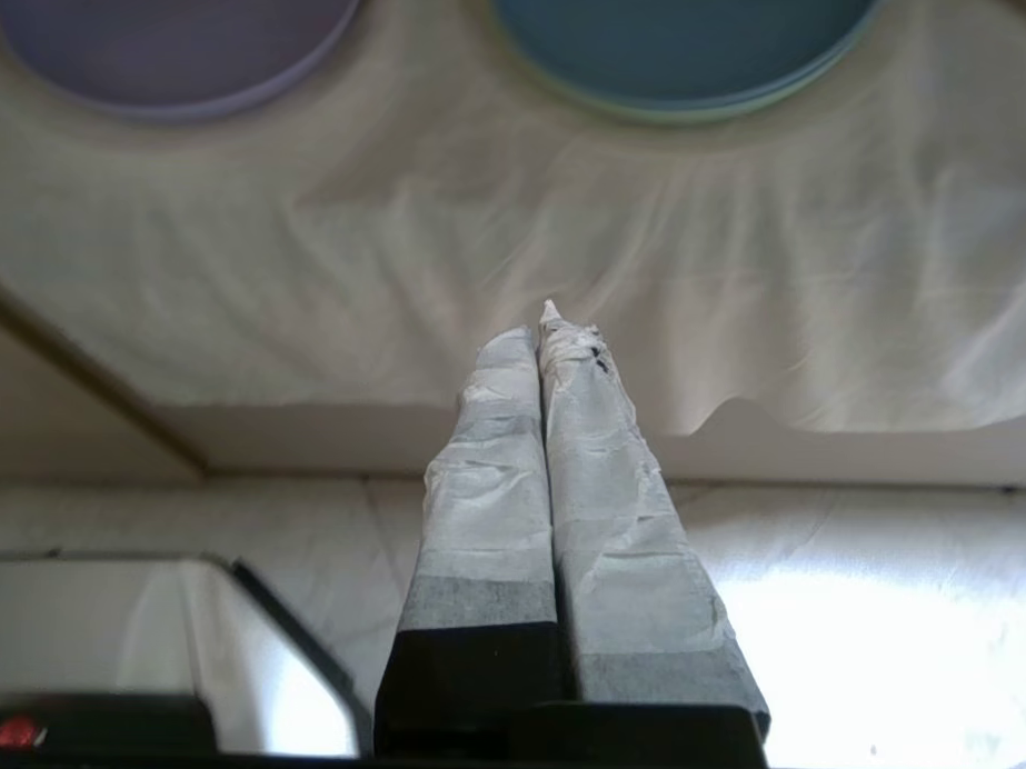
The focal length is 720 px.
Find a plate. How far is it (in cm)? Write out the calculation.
Pixel: (177, 41)
Edges: (13, 51), (329, 51)
Apparent size = 329 − 13 = 316 px
True size ≈ 16.1 cm
Depth = focal length × true size / apparent size = 720 × 16.1 / 316 = 36.7 cm
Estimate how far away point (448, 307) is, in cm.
39.6
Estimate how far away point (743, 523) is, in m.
0.738
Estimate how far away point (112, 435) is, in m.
0.607
